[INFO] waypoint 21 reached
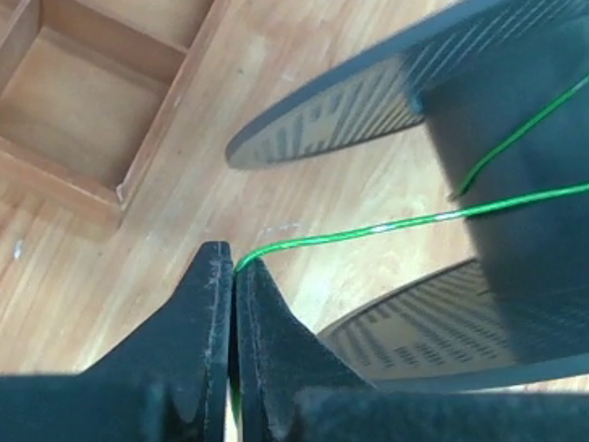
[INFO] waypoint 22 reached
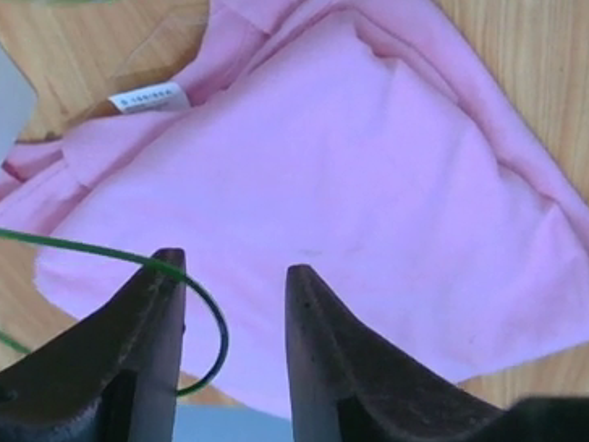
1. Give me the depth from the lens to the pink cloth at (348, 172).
Around 27.4 cm
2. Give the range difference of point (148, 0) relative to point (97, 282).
Around -8.2 cm
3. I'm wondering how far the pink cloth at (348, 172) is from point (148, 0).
Around 10.0 cm
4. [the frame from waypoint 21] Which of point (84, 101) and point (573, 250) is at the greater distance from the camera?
Point (84, 101)
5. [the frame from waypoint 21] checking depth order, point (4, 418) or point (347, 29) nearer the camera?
Point (4, 418)
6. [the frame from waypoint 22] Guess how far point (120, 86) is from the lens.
Around 28.5 cm
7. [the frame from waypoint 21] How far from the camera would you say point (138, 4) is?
Around 39.2 cm
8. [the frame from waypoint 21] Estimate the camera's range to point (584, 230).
Around 17.3 cm
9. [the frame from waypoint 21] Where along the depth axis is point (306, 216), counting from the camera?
Around 39.8 cm
